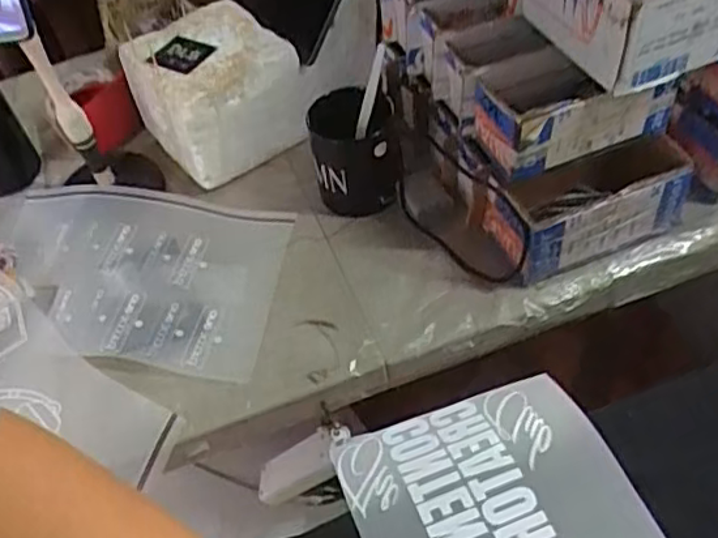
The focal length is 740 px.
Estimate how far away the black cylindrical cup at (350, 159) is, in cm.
70.4
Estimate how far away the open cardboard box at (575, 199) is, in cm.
63.9
